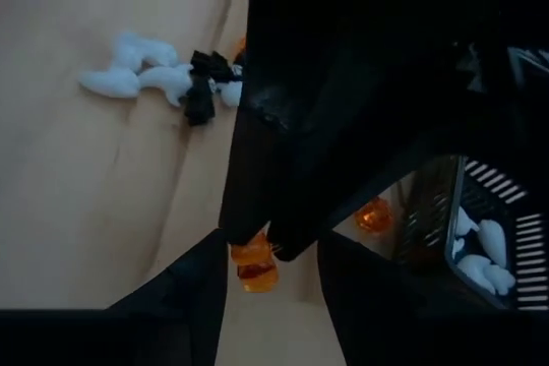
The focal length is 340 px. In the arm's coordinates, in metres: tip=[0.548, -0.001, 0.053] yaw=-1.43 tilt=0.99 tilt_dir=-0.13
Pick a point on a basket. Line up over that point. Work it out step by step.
Basket: at (456, 182)
Where the gripper would land: (272, 240)
Offset right in the image ≈ 0.098 m
Offset up in the image ≈ 0.044 m
Image right, in the arm's axes = (cos(yaw), sin(yaw)) = (cos(-1.43), sin(-1.43)) = (0.140, -0.990)
Image up, in the arm's axes = (-sin(yaw), cos(yaw)) = (0.990, 0.140)
Move = offset right × image right + offset up × image up = 0.098 × (0.140, -0.990) + 0.044 × (0.990, 0.140) = (0.057, -0.091) m
Goal = tip + move = (0.548, -0.001) + (0.057, -0.091) = (0.605, -0.092) m
Length of the move = √(0.057² + (-0.091)²) = 0.107 m
Lined up already (within 0.02 m)? 0.107 ≥ 0.02, so no
